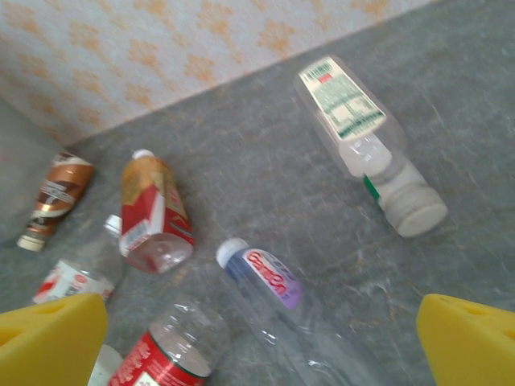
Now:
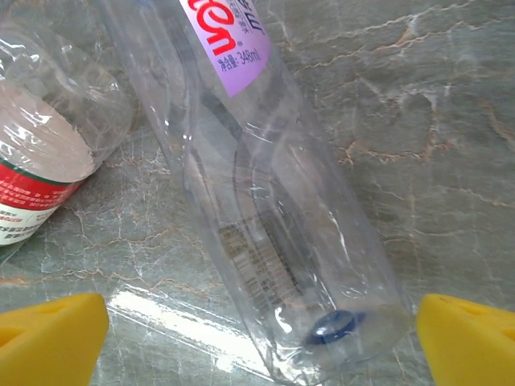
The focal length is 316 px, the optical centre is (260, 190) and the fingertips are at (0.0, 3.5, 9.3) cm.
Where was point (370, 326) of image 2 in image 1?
out of view
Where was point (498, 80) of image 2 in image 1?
[409, 271]
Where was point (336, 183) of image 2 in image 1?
[354, 347]
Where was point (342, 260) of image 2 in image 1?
out of view
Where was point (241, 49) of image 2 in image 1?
[289, 290]
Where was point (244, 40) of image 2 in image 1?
[289, 286]
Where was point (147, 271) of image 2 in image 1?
out of view
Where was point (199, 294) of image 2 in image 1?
out of view
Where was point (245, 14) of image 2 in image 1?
[287, 275]
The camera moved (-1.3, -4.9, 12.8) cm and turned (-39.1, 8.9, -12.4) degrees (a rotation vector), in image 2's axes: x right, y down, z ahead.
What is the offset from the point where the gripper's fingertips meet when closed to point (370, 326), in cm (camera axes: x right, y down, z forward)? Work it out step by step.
In image 1: out of view, so can't triangulate
Depth ~ 12.5 cm
Right of the camera = (x - centre x) * depth / focal length = (370 - 260) * 12.5 / 316 = 4.4 cm
Down from the camera = (y - centre y) * depth / focal length = (326 - 190) * 12.5 / 316 = 5.4 cm
Offset = (right, down, depth) - fingertips = (4.4, 5.4, 12.5) - (0.0, 3.5, 9.3) = (4.4, 1.9, 3.2) cm
Would the fingertips close on that exact spot? no
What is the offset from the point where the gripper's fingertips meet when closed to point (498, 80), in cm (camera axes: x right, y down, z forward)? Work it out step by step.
In image 1: (409, 271)
Lens distortion: small
Without the rotation = (409, 271) rotated by (39.1, -8.9, 12.4) degrees = (359, 74)
Parallax in x = 359 - 498 = -139 px
Pixels from centre = 359 - 260 = 99 px
Depth = (focal length * move right - pixels from centre * move ahead) / parallax = (316 * (-1.3) - 99 * 12.8) / (-139) = (-410.8 - 1267.2) / (-139) = -1678 / (-139) = 12.1 cm
Right of the camera = (x - centre x) * depth / focal length = (498 - 260) * 12.1 / 316 = 9.1 cm
Down from the camera = (y - centre y) * depth / focal length = (80 - 190) * 12.1 / 316 = -4.2 cm
Offset = (right, down, depth) - fingertips = (9.1, -4.2, 12.1) - (0.0, 3.5, 9.3) = (9.1, -7.7, 2.8) cm
Would the fingertips close on that exact spot? no
